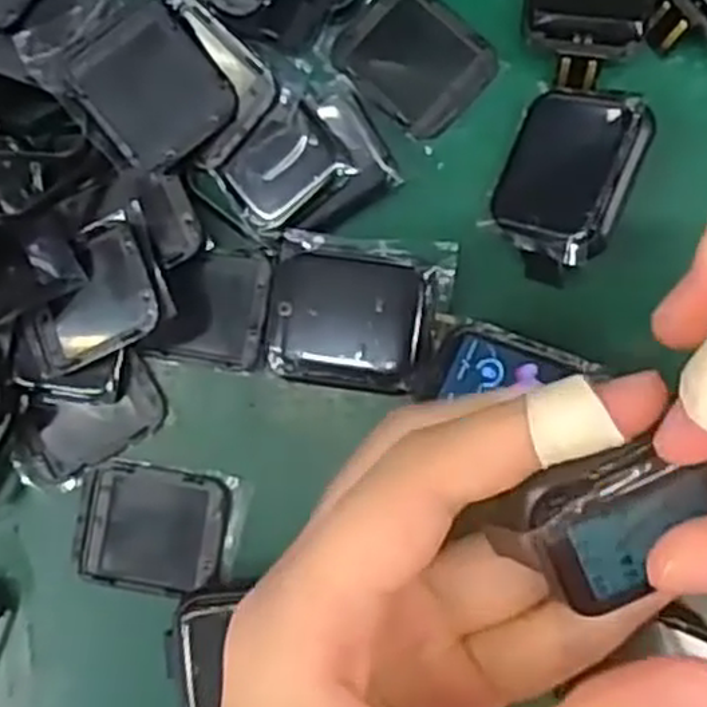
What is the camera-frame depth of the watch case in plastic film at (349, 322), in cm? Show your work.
Edge pixels: (269, 308), (448, 308)
Actual span parallel to the image plane ≈ 4.8 cm
Span in the image = 448 − 269 = 179 px
Focal length ≈ 930 px
Distance from the camera = focal length × actual span / span in the image = 930 × 4.8 / 179 = 24.9 cm
